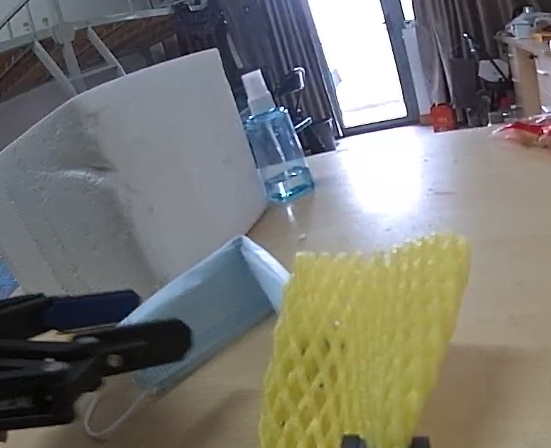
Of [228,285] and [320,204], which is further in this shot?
[320,204]

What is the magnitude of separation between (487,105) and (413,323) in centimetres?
314.2

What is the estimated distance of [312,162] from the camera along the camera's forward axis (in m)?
0.525

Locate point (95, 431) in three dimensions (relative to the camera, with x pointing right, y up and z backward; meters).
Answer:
(-0.109, -0.106, -0.213)

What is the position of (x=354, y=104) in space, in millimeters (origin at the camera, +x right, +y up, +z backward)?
(649, 1095, -3810)

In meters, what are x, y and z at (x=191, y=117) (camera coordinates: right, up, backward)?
(-0.067, 0.083, -0.326)

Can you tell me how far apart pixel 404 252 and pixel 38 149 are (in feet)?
0.787

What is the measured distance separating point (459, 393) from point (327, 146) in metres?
3.370

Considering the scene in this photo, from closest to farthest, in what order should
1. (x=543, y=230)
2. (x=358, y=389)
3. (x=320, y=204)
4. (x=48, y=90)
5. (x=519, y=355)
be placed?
(x=358, y=389), (x=519, y=355), (x=543, y=230), (x=320, y=204), (x=48, y=90)

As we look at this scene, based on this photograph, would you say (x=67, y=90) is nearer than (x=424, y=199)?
No

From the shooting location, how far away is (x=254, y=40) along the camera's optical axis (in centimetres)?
350.6

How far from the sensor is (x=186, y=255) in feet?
0.996

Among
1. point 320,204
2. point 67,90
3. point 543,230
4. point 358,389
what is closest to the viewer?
point 358,389

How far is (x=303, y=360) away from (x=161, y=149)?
0.673 feet

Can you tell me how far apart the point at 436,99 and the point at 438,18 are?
0.698 m

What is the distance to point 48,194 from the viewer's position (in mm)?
271

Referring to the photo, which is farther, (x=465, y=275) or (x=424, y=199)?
(x=424, y=199)

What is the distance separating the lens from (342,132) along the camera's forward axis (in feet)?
12.661

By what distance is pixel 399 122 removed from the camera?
365.4 centimetres

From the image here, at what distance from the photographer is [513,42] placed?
2016 millimetres

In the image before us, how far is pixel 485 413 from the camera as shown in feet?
0.438

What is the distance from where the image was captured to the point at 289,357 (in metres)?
0.138

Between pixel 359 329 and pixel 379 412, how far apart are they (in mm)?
31
